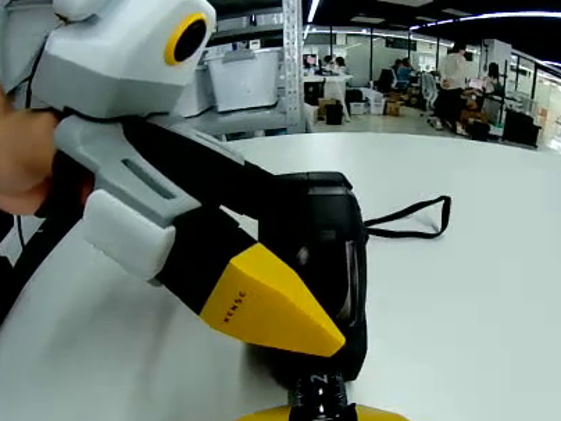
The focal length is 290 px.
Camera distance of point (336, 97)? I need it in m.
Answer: 4.05
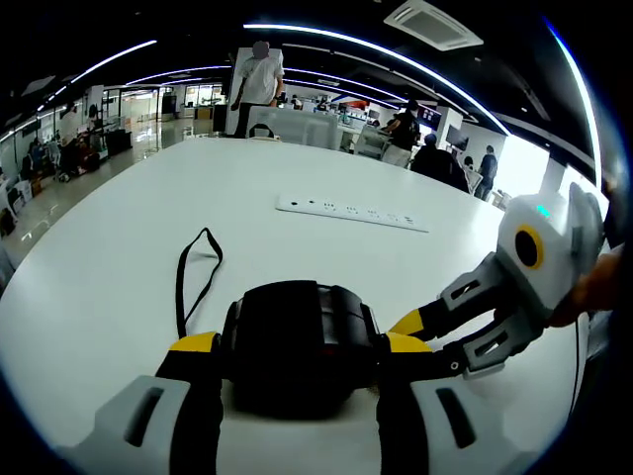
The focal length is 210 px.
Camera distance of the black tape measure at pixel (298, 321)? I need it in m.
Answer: 0.08
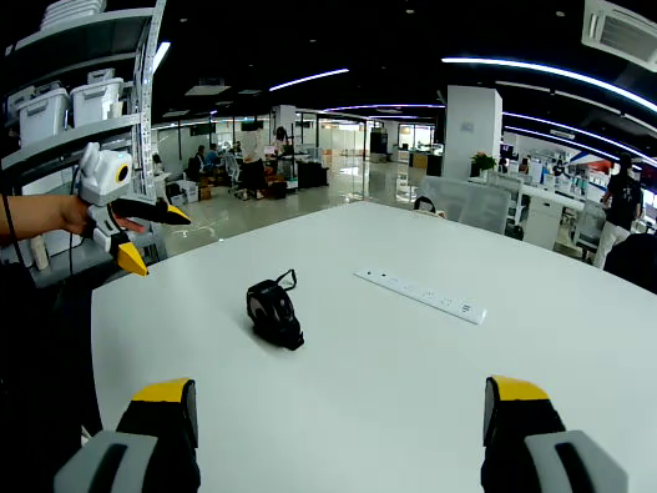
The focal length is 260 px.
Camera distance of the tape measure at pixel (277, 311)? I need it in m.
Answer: 0.36
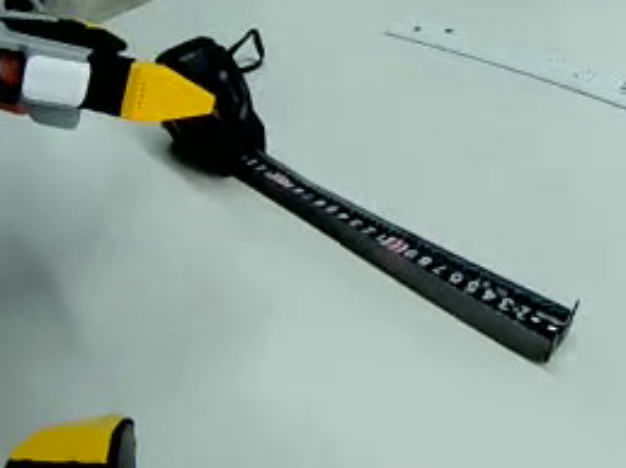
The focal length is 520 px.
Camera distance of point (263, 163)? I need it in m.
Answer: 0.35
